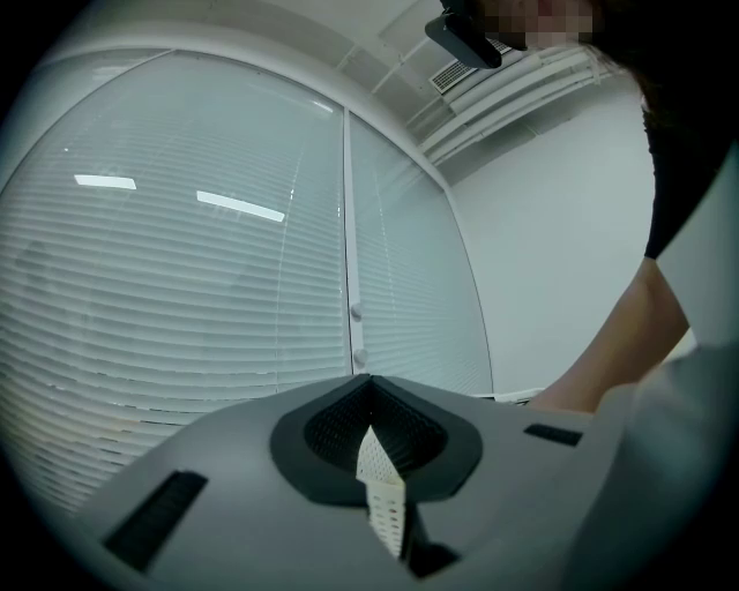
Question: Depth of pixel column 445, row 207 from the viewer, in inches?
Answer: Depth: 48.4 in.

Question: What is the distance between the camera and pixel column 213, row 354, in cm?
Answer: Somewhere near 22.0 cm.

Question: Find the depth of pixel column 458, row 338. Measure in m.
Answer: Depth: 0.767 m.

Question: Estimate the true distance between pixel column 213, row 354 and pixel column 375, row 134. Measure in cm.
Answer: About 132.7 cm, straight-line.

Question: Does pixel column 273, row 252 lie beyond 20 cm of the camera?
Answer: Yes.

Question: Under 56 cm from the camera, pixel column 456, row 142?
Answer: No.

